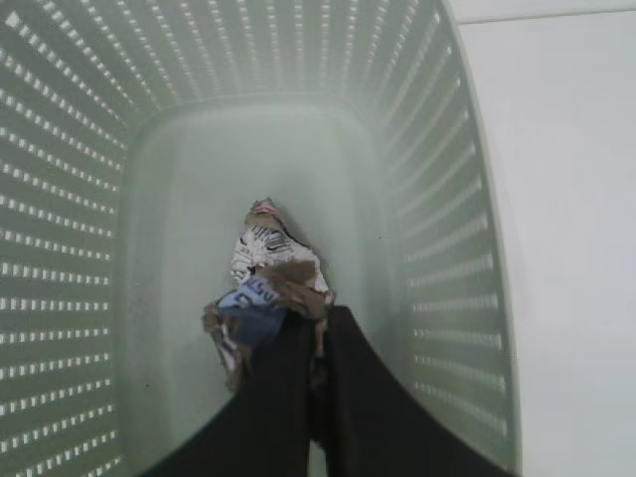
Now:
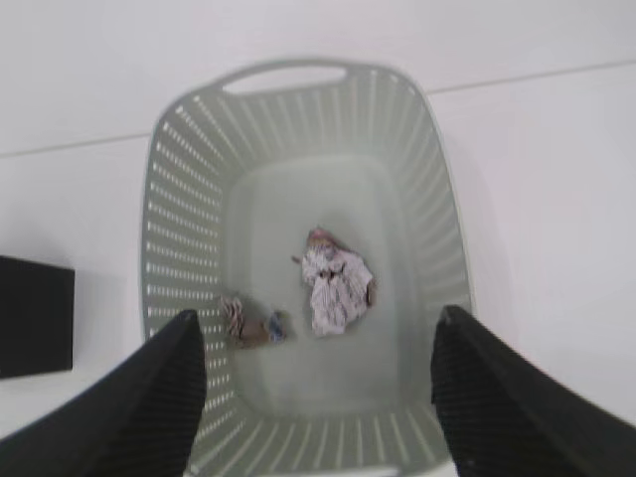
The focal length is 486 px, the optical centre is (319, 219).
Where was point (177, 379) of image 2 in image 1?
on the gripper
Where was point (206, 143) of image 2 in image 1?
[91, 63]
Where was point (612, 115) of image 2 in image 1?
out of view
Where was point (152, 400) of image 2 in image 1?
on the gripper
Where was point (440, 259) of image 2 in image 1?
[442, 266]
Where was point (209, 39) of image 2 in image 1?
out of view
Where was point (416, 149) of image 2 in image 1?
[417, 96]
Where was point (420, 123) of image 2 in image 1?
[431, 49]
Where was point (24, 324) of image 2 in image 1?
out of view
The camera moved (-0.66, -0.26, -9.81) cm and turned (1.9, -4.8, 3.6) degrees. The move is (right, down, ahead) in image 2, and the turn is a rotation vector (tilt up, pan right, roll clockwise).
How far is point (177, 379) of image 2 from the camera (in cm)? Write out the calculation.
Same point in image 1: it moves with the camera, so can't triangulate
Depth by eye ≈ 9.8 cm
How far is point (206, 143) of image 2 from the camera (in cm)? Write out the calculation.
Same point in image 1: (91, 63)
Lens distortion: small
Without the rotation = (91, 63) rotated by (-1.9, 4.8, -3.6) degrees = (132, 98)
Disparity in x = 132 − 206 = -74 px
Pixels from centre = 132 − 319 = -187 px
Depth = (focal length × move right − pixels from centre × move ahead) / disparity = (486 × (-0.66) − (-187) × (-9.81)) / (-74) = (-320.76 − 1834.47) / (-74) = -2155.23 / (-74) = 29.1 cm
